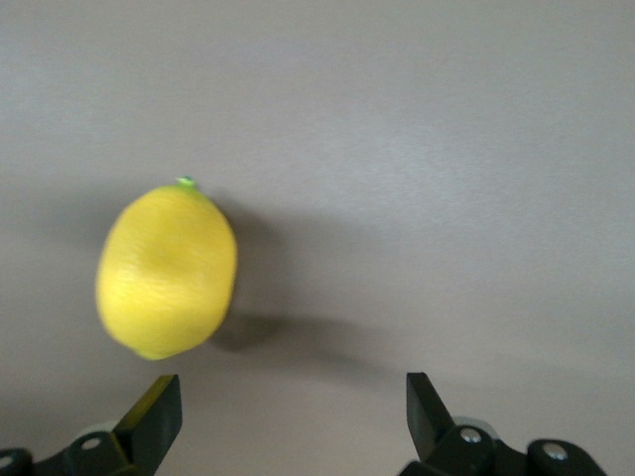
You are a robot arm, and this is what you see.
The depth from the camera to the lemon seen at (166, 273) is 0.166 meters.
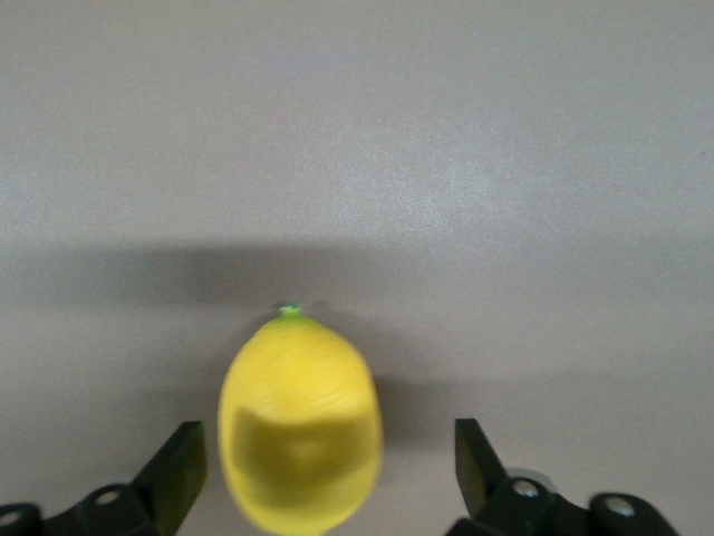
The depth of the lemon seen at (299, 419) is 0.154 meters.
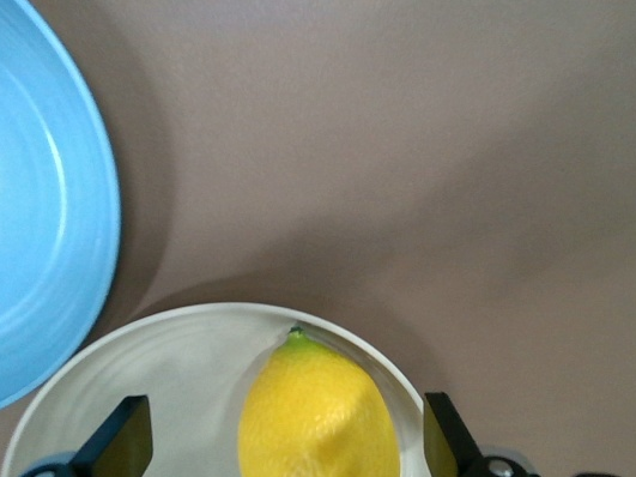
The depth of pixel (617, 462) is 0.238 meters.
